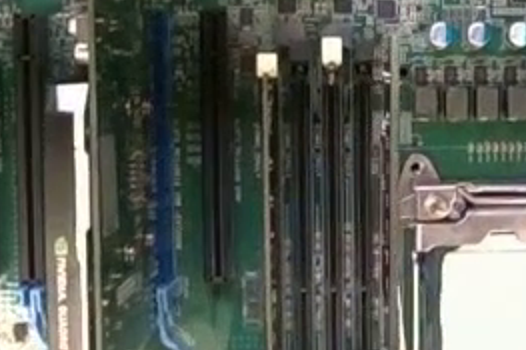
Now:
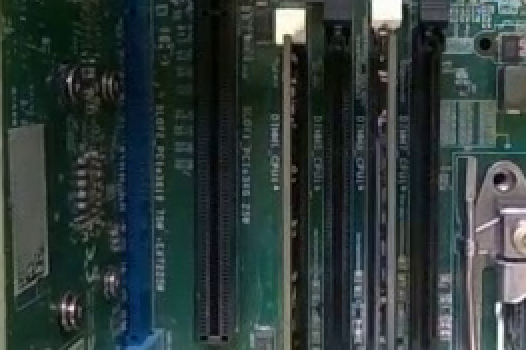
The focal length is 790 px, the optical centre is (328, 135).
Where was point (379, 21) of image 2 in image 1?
[327, 61]
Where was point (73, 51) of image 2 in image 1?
[128, 87]
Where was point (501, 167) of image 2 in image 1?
[415, 158]
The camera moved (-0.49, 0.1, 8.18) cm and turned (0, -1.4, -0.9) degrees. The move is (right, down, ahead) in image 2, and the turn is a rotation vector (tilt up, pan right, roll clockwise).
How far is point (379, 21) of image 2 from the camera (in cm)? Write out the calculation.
Match in image 1: (327, 61)
Lens distortion: small
Without the rotation = (327, 61) rotated by (0, 1.4, 0.9) degrees = (347, 61)
Parallax in y = 61 - 21 = 40 px
Pixels from centre = 61 - 135 = -74 px
Depth = (focal length * move down - pixels from centre * move ahead) / parallax = (790 * 0.1 - (-74) * 8.18) / 40 = (79 - (-605.32)) / 40 = 684.32 / 40 = 17.1 cm
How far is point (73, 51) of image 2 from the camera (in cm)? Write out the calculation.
Match in image 1: (128, 87)
Lens distortion: small
Without the rotation = (128, 87) rotated by (0, 1.4, 0.9) degrees = (149, 84)
Parallax in x = 149 - 73 = 76 px
Pixels from centre = 149 - 328 = -179 px
Depth = (focal length * move right - pixels from centre * move ahead) / parallax = (790 * (-0.49) - (-179) * 8.18) / 76 = (-387.1 - (-1464.22)) / 76 = 1077.12 / 76 = 14.2 cm
